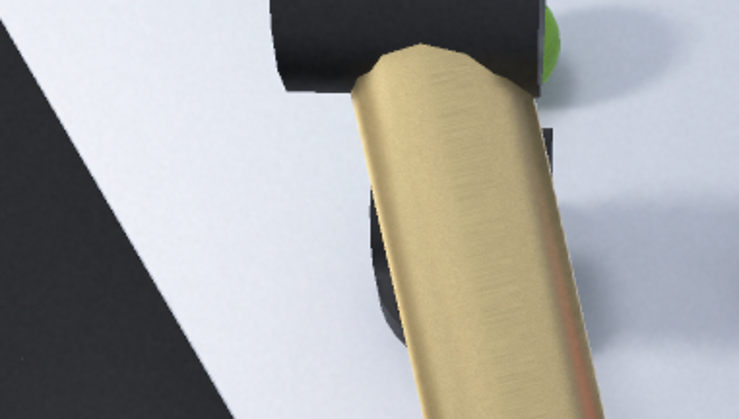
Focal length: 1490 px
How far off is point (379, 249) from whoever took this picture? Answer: 88.6 cm
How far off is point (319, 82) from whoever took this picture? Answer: 60.8 cm
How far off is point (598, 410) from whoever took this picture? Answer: 60.1 cm
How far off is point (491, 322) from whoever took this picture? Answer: 58.1 cm
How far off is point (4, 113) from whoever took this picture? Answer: 218.3 cm
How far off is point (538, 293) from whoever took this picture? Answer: 58.6 cm
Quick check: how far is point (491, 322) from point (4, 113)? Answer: 171.2 cm
